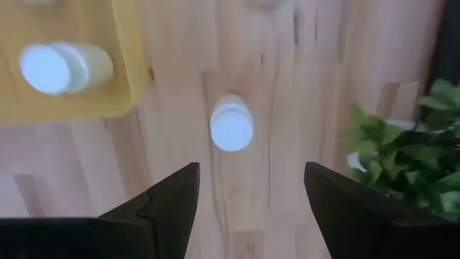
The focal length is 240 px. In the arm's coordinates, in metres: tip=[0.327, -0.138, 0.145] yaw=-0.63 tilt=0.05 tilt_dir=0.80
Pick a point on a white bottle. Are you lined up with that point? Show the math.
White bottle: at (232, 124)
Going straight down, the gripper lands at: (243, 121)
Offset right in the image ≈ -0.010 m
Offset up in the image ≈ -0.002 m
Image right, in the arm's axes = (cos(yaw), sin(yaw)) = (cos(-0.63), sin(-0.63)) = (0.808, -0.589)
Image up, in the arm's axes = (-sin(yaw), cos(yaw)) = (0.589, 0.808)
Move = offset right × image right + offset up × image up = -0.010 × (0.808, -0.589) + (-0.002) × (0.589, 0.808) = (-0.009, 0.004) m
Target = tip + move = (0.327, -0.138) + (-0.009, 0.004) = (0.318, -0.134) m
Distance to move = √((-0.009)² + 0.004²) = 0.010 m
Lined up (within 0.02 m)? 0.010 < 0.02, so yes
